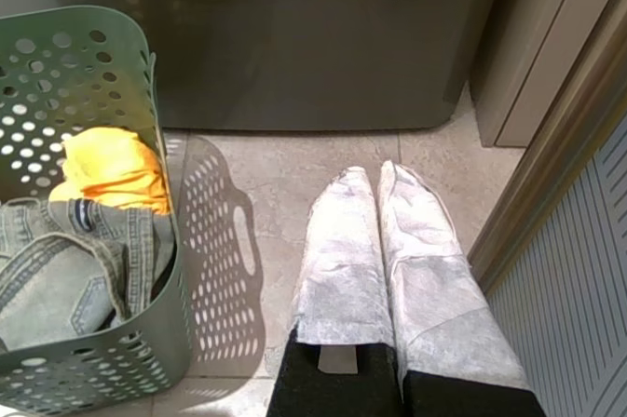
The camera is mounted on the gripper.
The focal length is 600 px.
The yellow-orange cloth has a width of 0.12 meters.
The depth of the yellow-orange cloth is 0.75 meters.
